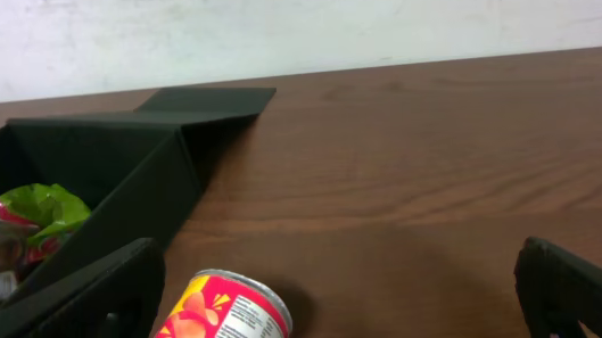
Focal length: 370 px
lateral move to align with the can at (228, 307): 5.5 cm to the left
measured depth of the can at (228, 307): 19.0 cm
